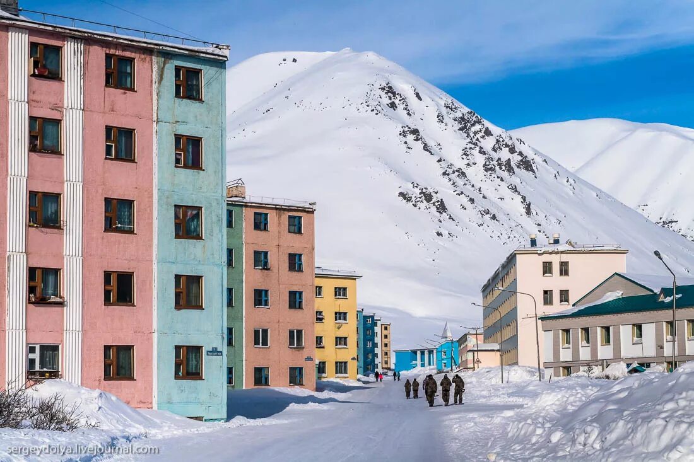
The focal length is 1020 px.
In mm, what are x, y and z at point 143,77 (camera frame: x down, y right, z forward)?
(-6538, -8677, 43656)

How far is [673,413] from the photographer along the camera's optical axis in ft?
64.3

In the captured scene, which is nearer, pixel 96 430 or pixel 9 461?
pixel 9 461

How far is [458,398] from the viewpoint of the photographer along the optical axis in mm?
59281

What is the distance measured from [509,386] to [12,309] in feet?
154

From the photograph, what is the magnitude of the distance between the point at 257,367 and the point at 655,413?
58697 millimetres

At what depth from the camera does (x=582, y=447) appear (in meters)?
21.4

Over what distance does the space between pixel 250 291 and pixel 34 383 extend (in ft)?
133

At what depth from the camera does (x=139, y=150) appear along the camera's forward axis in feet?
141

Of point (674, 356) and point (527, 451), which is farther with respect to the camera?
point (674, 356)

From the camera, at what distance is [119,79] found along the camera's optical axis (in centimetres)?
4319

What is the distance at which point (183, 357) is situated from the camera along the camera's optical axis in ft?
143

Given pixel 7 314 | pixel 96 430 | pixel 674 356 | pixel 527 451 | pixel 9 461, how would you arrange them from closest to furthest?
pixel 9 461
pixel 527 451
pixel 96 430
pixel 7 314
pixel 674 356

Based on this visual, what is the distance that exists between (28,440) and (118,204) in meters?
20.0

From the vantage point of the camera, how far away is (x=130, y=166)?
4266 centimetres

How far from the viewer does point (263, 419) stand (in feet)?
151

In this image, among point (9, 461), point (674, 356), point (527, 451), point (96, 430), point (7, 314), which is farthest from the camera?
point (674, 356)

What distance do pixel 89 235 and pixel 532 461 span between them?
79.7ft

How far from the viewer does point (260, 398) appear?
65.4 m

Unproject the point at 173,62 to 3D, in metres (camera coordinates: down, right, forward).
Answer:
(-7.35, -7.58, 44.66)

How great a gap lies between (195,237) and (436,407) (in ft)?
58.3

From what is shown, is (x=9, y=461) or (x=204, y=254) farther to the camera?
(x=204, y=254)

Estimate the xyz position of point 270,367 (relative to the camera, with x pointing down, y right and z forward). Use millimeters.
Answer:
(10373, -5760, 77562)
